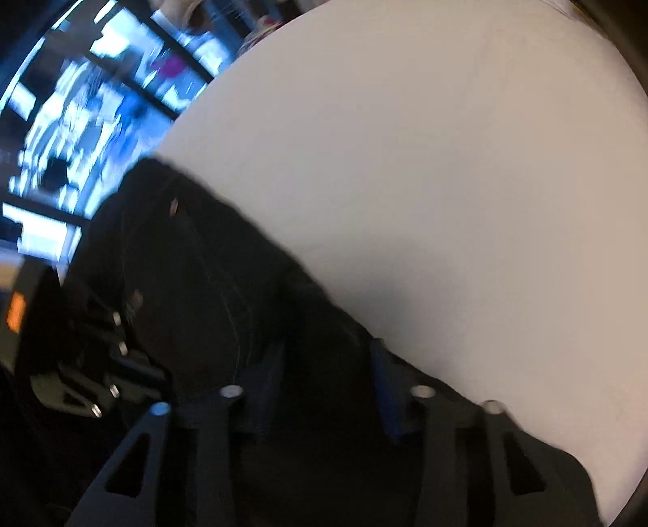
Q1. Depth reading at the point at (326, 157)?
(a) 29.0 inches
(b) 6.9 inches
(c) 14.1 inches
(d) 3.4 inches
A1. b

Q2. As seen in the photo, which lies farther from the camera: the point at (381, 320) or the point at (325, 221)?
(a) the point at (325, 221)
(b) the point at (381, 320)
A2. a

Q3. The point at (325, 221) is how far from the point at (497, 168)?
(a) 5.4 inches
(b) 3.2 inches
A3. a

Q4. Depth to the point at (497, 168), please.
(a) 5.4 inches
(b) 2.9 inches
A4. a

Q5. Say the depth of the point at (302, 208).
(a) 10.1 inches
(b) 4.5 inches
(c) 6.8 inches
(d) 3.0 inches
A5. c

